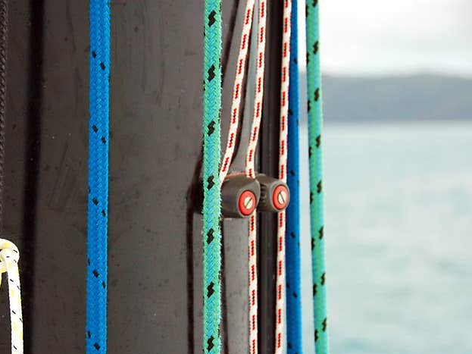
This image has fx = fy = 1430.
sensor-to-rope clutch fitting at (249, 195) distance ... 34.8 inches
